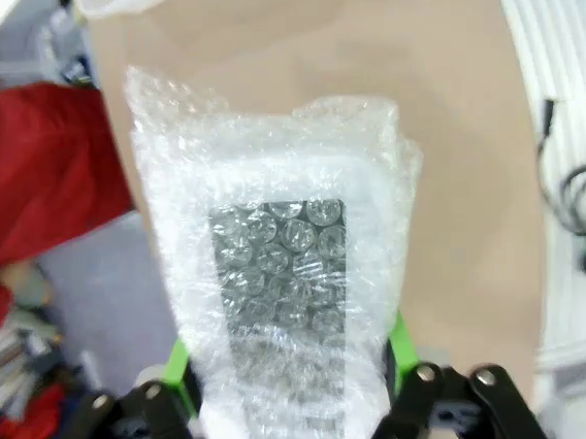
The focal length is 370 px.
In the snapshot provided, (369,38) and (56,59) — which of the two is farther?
(56,59)

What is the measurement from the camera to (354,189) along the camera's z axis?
0.328 feet

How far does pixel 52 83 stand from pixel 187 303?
0.731m

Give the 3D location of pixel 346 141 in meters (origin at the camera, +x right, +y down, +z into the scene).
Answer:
(0.015, -0.021, 0.101)

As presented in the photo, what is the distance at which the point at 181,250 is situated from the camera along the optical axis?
4.16 inches

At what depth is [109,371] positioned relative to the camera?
7.316 ft

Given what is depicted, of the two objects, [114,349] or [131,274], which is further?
[114,349]

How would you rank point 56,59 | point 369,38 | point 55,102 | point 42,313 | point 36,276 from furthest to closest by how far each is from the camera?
point 42,313, point 36,276, point 56,59, point 55,102, point 369,38

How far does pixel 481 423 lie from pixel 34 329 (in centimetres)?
267.2

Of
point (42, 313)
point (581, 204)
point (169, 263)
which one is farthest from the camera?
point (42, 313)

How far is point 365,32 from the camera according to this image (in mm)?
418

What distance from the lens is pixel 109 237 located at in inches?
73.49

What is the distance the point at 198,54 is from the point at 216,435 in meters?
0.487

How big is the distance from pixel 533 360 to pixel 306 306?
1.850 feet

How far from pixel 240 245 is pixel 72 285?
8.073ft

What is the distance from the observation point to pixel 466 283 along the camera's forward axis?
478mm

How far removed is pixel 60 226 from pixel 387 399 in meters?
0.675

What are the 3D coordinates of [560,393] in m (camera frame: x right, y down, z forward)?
(1.305, 0.841, 1.347)

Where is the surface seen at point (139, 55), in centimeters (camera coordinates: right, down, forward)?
(-23.5, -25.4, 50.6)

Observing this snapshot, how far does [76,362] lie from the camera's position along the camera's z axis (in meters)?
2.343

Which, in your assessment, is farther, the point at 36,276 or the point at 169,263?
the point at 36,276

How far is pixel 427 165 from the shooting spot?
44.9cm

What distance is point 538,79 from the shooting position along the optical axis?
476 millimetres
